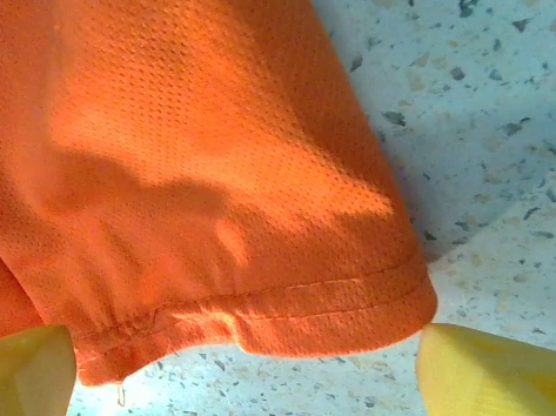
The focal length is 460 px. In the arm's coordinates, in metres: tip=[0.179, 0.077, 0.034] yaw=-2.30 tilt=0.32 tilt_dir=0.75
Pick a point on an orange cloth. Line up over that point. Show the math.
Orange cloth: at (120, 148)
Spot straight below the gripper: (262, 306)
Error right in the image ≈ -0.032 m
Error up in the image ≈ 0.034 m
Image right, in the arm's axes = (cos(yaw), sin(yaw)) = (cos(-2.30), sin(-2.30)) = (-0.666, -0.746)
Image up, in the arm's axes = (-sin(yaw), cos(yaw)) = (0.746, -0.666)
Move = error right × image right + error up × image up = -0.032 × (-0.666, -0.746) + 0.034 × (0.746, -0.666) = (0.047, 0.001) m
New position = tip + move = (0.179, 0.077) + (0.047, 0.001) = (0.226, 0.078) m
Length of the move = √(0.047² + 0.001²) = 0.047 m
Lined up before moving (within 0.02 m)? 0.047 ≥ 0.02, so no
